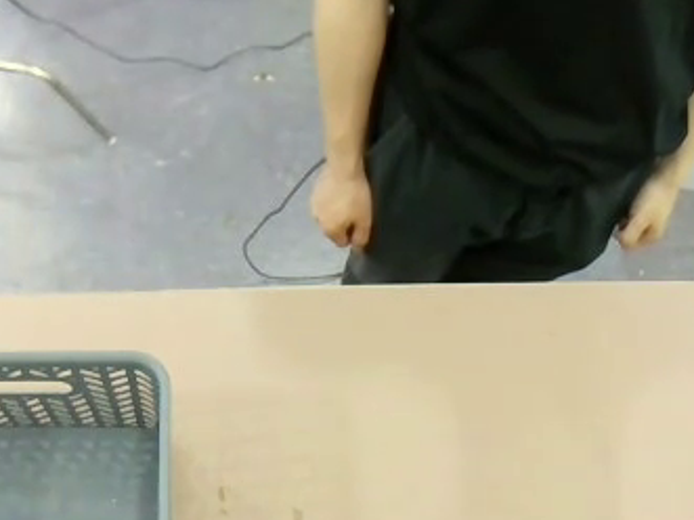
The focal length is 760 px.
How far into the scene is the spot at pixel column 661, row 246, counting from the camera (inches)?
~72 in

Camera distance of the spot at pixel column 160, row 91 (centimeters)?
~180 cm

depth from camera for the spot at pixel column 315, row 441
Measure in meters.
~0.56 m

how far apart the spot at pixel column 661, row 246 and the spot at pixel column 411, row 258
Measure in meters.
~1.20 m

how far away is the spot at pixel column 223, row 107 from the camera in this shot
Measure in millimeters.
~1798 mm

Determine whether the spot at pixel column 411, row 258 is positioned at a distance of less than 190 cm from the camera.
yes

